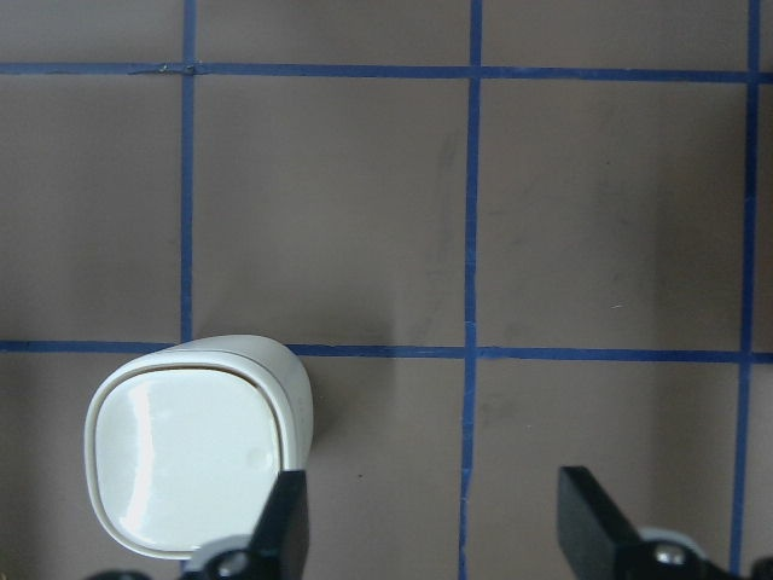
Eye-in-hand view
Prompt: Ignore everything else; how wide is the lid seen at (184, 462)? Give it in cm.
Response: About 12.1cm.

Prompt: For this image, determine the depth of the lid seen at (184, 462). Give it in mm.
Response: About 349mm.

